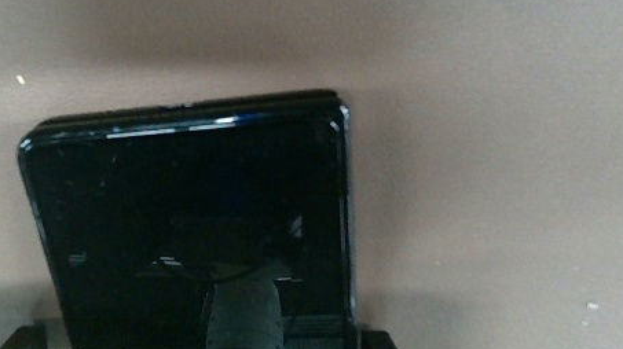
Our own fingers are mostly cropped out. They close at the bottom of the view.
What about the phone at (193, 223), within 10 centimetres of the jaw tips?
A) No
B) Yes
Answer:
B) Yes
